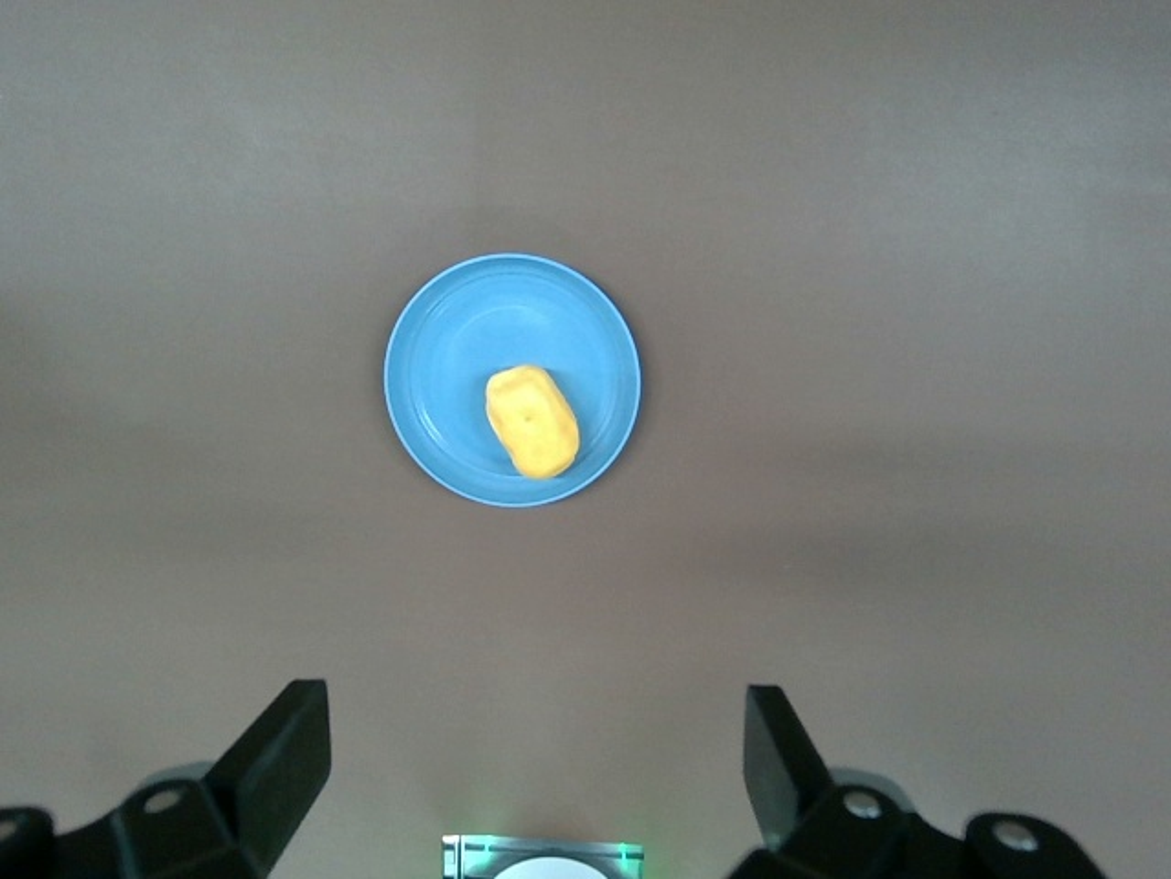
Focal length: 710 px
Measured across, the blue plate comes to 20 centimeters.
Measured across, the yellow potato comes to 6 centimeters.
The overall length of the yellow potato works out to 9 centimeters.
The distance from the camera to the yellow potato comes out to 53 centimeters.
From the viewpoint of this photo, the blue plate is 55 centimeters away.
